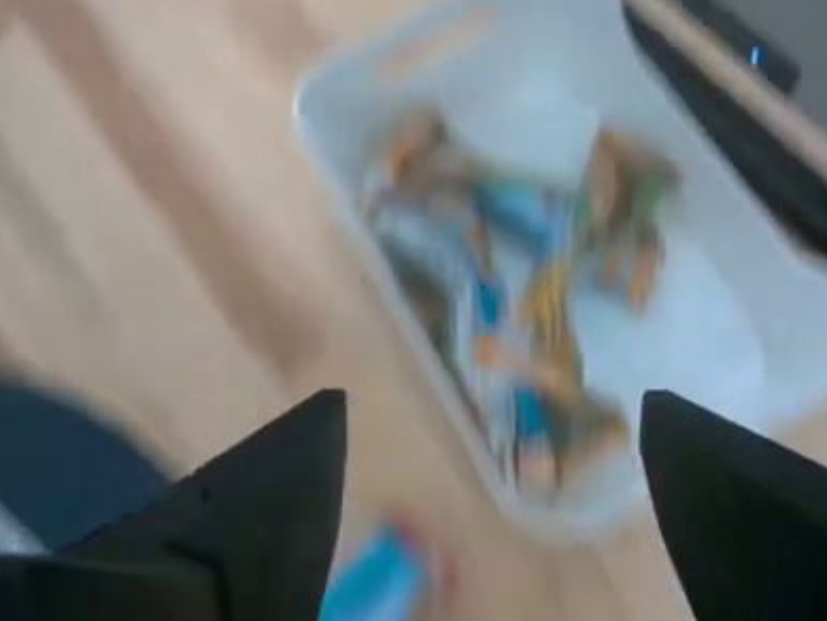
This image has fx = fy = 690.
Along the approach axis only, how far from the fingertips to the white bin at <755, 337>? 17.4 centimeters
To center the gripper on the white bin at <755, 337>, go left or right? right
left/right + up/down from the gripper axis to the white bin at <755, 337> 12.9 centimeters to the right, 6.3 centimeters down
